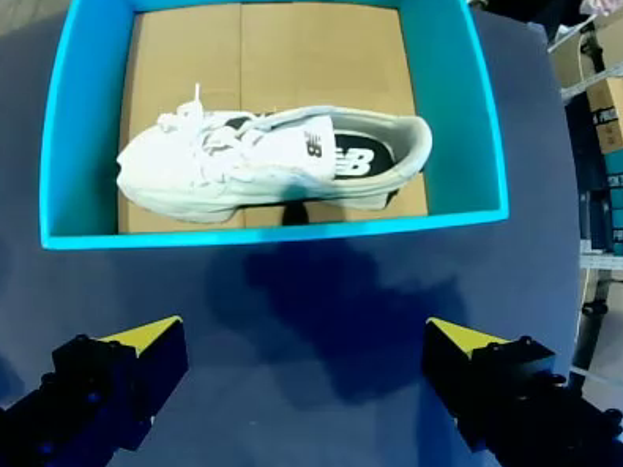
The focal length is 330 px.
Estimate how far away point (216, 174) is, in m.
0.26
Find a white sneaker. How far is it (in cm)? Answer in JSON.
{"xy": [197, 166], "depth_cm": 26.0}
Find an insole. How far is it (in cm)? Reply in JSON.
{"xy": [363, 155], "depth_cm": 32.3}
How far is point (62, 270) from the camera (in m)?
0.32
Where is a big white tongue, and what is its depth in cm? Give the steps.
Location: (303, 145)
Endpoints: (254, 147), (335, 147)
Size in pixels = 335 − 254 = 81 px
Actual size ≈ 6.3 cm
Depth = focal length × actual size / size in pixels = 330 × 6.3 / 81 = 25.7 cm
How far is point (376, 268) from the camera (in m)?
0.36
